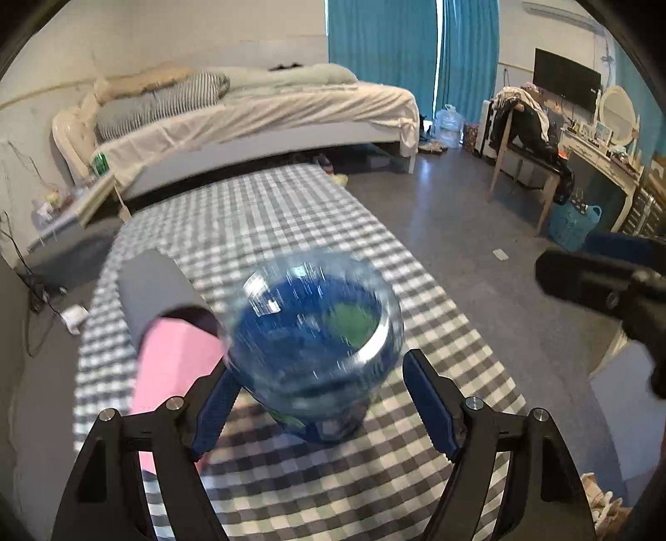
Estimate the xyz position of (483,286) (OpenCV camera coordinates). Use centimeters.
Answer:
(64.5, 0.7, 89.3)

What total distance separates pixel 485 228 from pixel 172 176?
5.611ft

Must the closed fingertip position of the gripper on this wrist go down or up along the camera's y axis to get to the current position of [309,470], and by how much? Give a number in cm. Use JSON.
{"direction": "down", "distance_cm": 8.5}

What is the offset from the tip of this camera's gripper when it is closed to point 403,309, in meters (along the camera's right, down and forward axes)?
(0.071, -0.013, 0.089)

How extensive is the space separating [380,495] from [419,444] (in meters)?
0.045

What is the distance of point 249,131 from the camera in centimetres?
112.6

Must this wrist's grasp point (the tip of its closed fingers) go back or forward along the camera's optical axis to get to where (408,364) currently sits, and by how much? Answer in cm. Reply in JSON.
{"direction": "back", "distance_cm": 3.1}

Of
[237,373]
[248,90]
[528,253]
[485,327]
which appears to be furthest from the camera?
[248,90]

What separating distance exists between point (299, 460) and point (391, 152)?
6.334ft

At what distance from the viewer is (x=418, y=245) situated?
1068 millimetres

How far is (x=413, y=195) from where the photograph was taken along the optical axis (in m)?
1.379

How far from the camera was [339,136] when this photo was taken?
1.285 meters

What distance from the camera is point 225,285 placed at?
0.809 ft

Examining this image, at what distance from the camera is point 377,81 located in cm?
230.6

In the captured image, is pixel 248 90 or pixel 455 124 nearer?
pixel 248 90

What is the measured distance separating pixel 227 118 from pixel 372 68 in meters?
2.291

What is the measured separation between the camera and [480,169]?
5.899ft

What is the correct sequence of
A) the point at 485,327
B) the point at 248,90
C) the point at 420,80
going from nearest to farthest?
the point at 485,327 < the point at 248,90 < the point at 420,80

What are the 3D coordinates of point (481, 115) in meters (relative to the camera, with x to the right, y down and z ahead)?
(1.558, -1.671, 1.742)

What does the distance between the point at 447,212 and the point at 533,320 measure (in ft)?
2.496

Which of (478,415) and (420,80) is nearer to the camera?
(478,415)

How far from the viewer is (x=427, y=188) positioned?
145.7cm

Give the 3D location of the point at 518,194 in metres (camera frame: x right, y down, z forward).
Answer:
(1.564, -0.733, 1.523)

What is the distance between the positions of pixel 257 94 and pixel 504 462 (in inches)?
70.54

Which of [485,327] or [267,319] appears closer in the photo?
[267,319]

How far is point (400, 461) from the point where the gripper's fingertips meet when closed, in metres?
0.096

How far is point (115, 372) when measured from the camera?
0.570 feet
